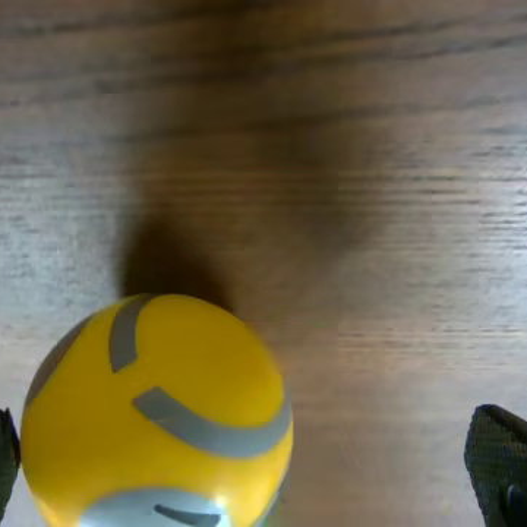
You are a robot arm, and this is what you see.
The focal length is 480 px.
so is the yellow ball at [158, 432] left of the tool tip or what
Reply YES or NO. YES
